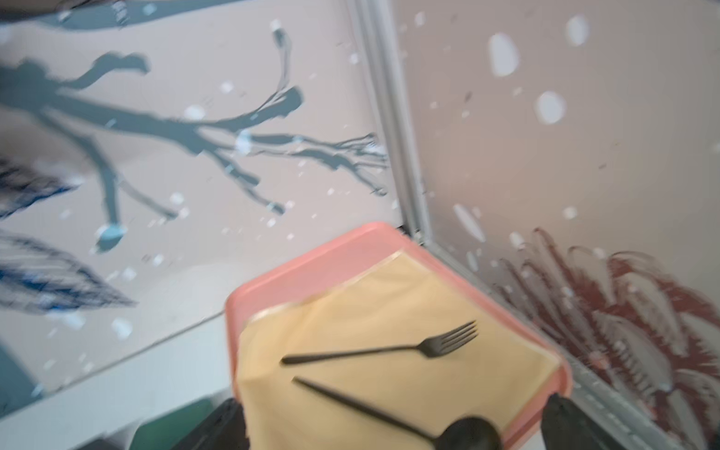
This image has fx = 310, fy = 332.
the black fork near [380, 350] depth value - 12.7 inches
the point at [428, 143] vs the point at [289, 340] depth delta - 2.7 inches
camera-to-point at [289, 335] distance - 14.6 inches
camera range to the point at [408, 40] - 15.0 inches
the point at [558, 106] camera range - 8.8 inches
